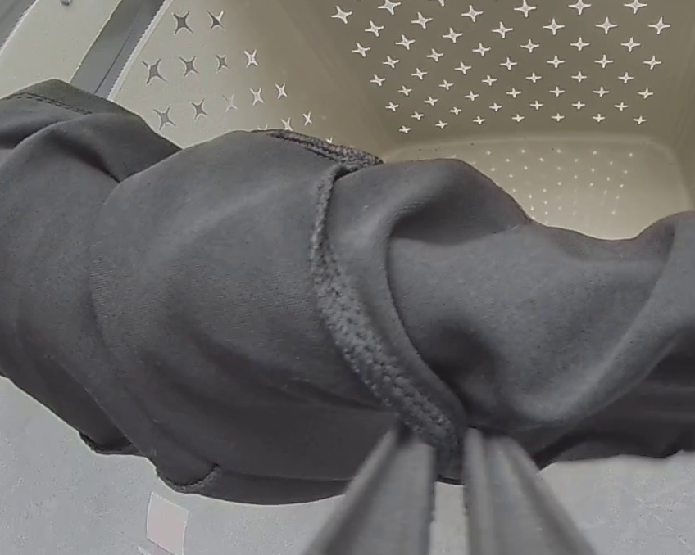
Q: what is distance of the spot at (634,218) to the camera
a) 33.0 centimetres
b) 60.5 centimetres
A: a)
Q: what is distance of the spot at (618,11) to the camera
a) 21.4 centimetres
b) 9.8 centimetres
A: a)
Q: what is distance of the spot at (215,105) to the camera
a) 27.2 centimetres
b) 59.5 centimetres
A: a)
Q: what is distance of the spot at (380,237) to the camera
a) 3.9 centimetres
b) 7.5 centimetres
A: b)
Q: what is distance of the spot at (634,476) to the camera
a) 14.4 centimetres
b) 20.3 centimetres
c) 40.6 centimetres
d) 28.7 centimetres
A: d)
